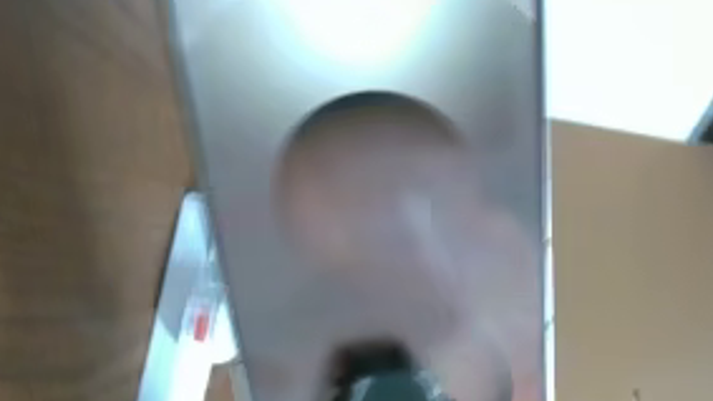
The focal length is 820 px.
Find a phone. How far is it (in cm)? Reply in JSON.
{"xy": [356, 54], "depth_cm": 17.8}
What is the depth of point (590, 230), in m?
0.93
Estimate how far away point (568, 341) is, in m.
0.92
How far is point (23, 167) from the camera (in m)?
0.39
